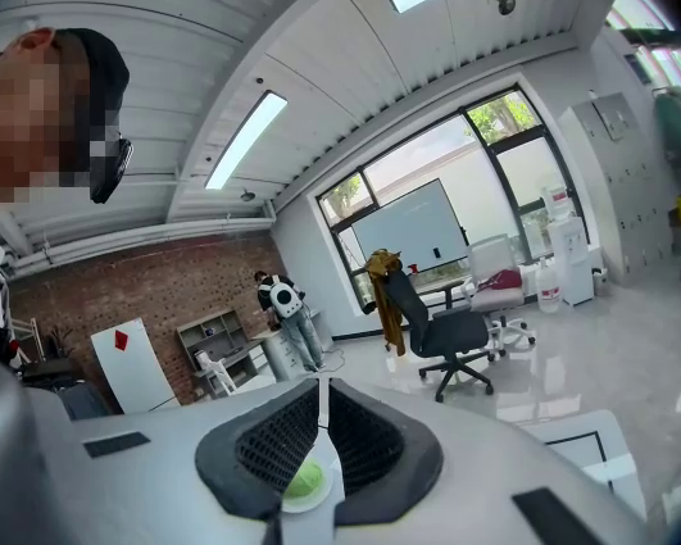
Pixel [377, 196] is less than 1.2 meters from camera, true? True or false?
false
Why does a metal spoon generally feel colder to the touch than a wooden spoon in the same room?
Metal conducts heat away from the skin more quickly than wood does.
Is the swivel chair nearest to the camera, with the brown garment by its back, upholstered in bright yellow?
No, it is black.
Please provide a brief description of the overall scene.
The photo shows a bright indoor workspace with a glossy floor, large windows, a whiteboard, swivel chairs and lockers. One person stands near the furniture at the back, while another person's head appears close to the camera at the upper left. The dark jaws of a gripper are visible at the bottom, with a pale green item between them.
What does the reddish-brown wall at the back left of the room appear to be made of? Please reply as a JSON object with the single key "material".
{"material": "brick"}
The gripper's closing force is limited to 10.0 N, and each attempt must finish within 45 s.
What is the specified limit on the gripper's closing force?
10.0 N
